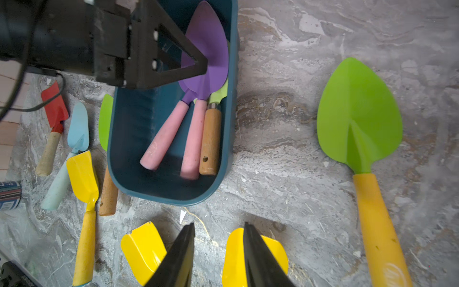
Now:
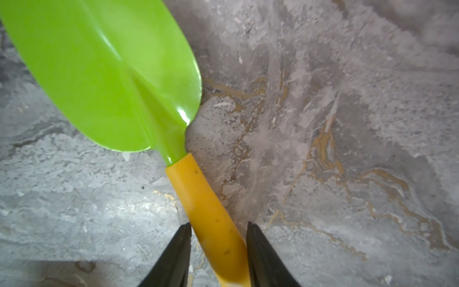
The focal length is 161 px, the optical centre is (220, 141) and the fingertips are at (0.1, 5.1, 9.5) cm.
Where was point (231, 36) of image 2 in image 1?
[409, 110]
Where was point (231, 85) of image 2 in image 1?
[408, 135]
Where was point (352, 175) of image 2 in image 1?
out of view
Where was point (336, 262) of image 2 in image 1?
out of view
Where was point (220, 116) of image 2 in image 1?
[397, 152]
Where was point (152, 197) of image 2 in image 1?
[338, 192]
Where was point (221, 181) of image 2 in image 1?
[394, 193]
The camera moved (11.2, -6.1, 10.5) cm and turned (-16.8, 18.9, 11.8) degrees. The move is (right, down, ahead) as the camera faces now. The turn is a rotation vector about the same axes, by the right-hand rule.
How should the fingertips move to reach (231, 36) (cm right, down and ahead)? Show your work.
Match in image 1: (409, 110)
Lens distortion: small
With the camera's turn undone = (409, 110) rotated by (16.8, -18.9, -11.8) degrees = (317, 43)
Shift in x = 317 - 231 = 86 px
Pixels from centre = 317 - 220 = 97 px
Depth = (focal length × move right - pixels from centre × move ahead) / shift = (161 × 11.2 - 97 × 10.5) / 86 = (1803.2 - 1018.5) / 86 = 784.7 / 86 = 9.1 cm
Right of the camera ≈ 0.6 cm
Down from the camera ≈ -5.5 cm
From the fingertips = (right, down, depth) - fingertips = (0.6, -5.5, 9.1) - (0.1, 5.1, 9.5) = (0.5, -10.6, -0.4) cm
If I closed now, would that point be between the fingertips? no
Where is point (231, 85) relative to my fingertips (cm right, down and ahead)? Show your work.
Match in image 1: (408, 135)
Lens distortion: small
With the camera's turn undone = (408, 135) rotated by (16.8, -18.9, -11.8) degrees = (316, 66)
Shift in x = 316 - 231 = 85 px
Pixels from centre = 316 - 220 = 96 px
Depth = (focal length × move right - pixels from centre × move ahead) / shift = (161 × 11.2 - 96 × 10.5) / 85 = (1803.2 - 1008) / 85 = 795.2 / 85 = 9.4 cm
Right of the camera ≈ 0.7 cm
Down from the camera ≈ -3.0 cm
From the fingertips = (right, down, depth) - fingertips = (0.7, -3.0, 9.4) - (0.1, 5.1, 9.5) = (0.6, -8.1, -0.1) cm
If I closed now, would that point be between the fingertips? no
